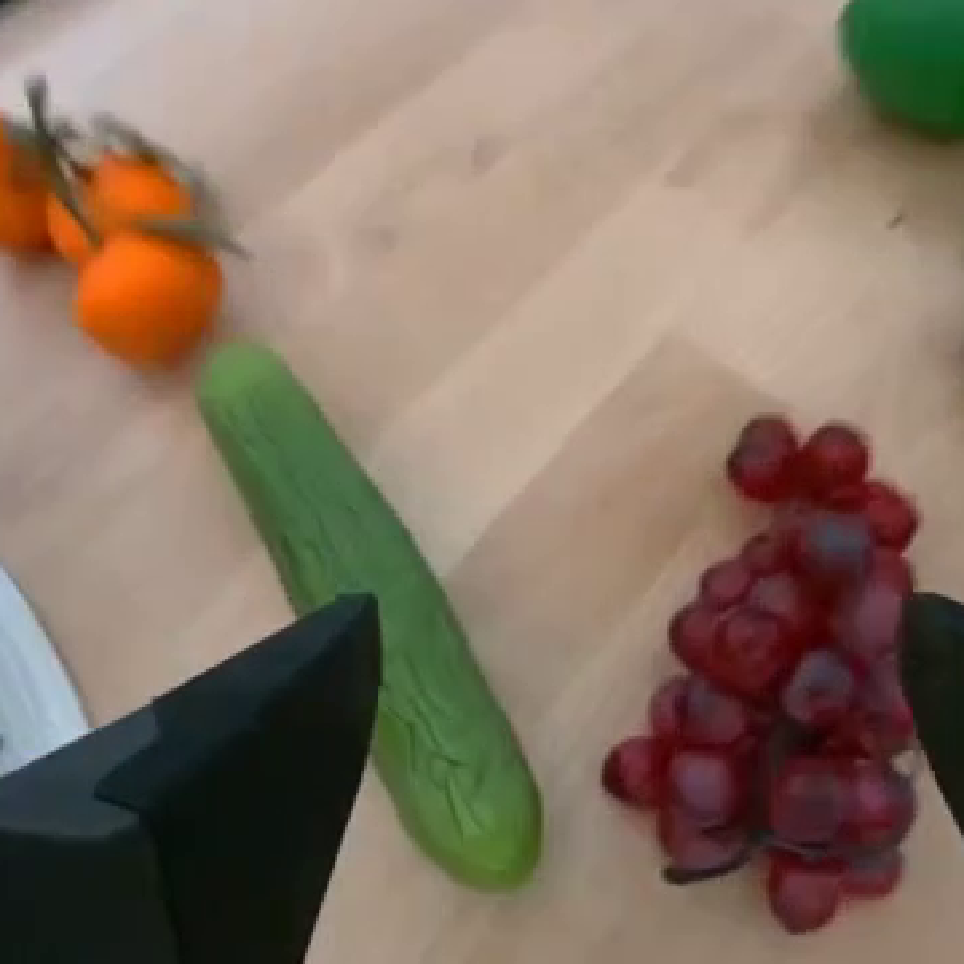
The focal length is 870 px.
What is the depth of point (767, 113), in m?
0.331
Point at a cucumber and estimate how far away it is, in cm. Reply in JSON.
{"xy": [445, 748], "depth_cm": 19.8}
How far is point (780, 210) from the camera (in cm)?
31.1
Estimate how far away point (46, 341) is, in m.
0.283
